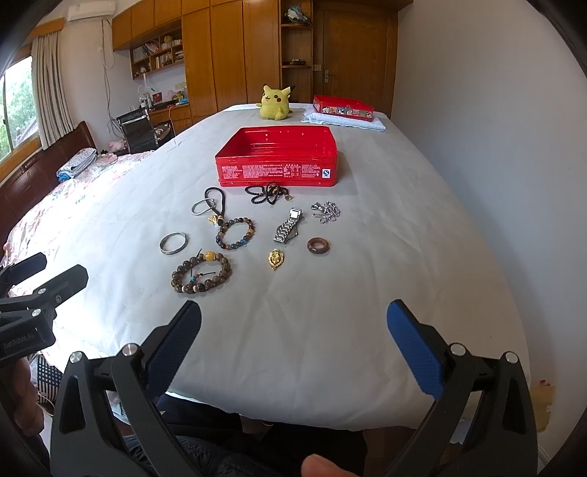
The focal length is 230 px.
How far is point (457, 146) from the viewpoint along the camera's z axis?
1.07 meters

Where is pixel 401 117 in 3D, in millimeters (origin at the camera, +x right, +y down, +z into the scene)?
(1196, -1385, 2048)

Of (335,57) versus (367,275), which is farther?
(335,57)

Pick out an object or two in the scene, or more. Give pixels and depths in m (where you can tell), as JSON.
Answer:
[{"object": "white sheet", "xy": [330, 312], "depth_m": 0.248}, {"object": "red tin", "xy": [276, 156]}]

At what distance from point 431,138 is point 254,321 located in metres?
1.87

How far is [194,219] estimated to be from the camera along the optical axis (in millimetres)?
376

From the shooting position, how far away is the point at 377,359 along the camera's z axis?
0.20 metres

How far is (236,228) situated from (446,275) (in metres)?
0.34

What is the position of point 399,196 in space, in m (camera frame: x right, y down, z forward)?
(0.219, -0.092, 0.429)

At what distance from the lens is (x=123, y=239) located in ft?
1.11

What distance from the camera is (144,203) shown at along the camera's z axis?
0.42 m

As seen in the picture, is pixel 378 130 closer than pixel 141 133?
Yes

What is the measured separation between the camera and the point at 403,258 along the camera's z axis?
305 millimetres

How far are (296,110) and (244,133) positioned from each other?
1.974 feet

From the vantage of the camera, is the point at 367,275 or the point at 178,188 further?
the point at 178,188

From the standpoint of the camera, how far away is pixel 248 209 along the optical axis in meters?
0.39

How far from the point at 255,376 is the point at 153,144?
2.72 metres

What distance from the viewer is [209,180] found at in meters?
0.48
